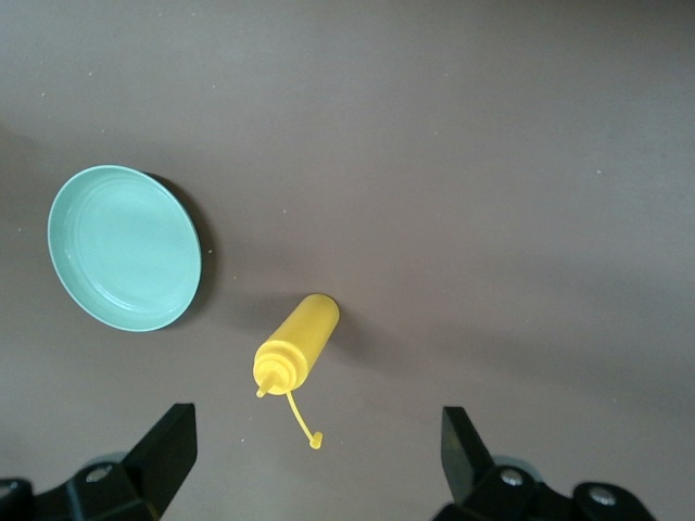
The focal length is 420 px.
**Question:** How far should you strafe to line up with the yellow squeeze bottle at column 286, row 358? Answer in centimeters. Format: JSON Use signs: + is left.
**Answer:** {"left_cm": 4.0}

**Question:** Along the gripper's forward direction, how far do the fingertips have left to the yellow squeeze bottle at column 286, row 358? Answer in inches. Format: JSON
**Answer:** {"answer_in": 6.9}

